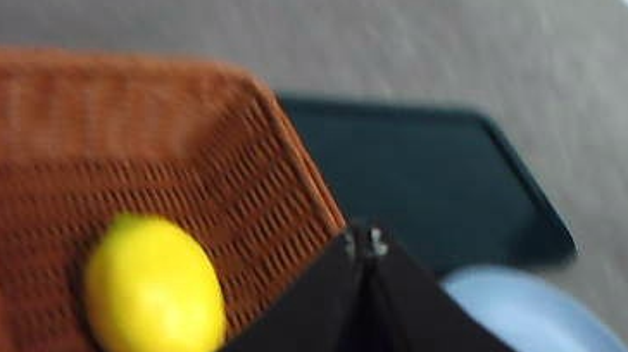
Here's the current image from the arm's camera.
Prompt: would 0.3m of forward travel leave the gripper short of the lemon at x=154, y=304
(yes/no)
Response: No.

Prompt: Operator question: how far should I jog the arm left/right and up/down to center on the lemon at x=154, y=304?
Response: Left by 0.089m and down by 0.127m.

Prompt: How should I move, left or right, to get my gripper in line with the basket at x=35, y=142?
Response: Left.

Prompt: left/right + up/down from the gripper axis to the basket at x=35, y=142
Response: Left by 0.172m and down by 0.097m.

